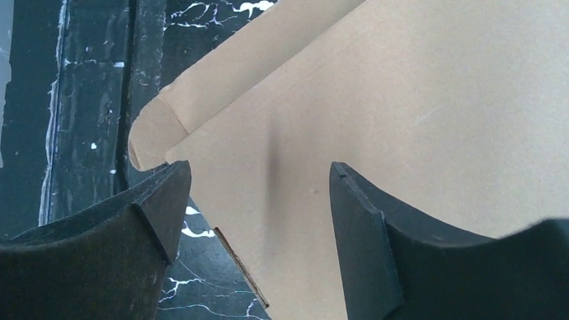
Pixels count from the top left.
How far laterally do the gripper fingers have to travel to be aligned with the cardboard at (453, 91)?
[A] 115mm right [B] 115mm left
A
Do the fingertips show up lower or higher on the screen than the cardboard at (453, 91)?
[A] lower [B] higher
A
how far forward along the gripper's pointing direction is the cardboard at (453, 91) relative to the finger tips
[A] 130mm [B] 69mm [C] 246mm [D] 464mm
B
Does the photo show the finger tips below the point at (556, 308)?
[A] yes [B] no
B
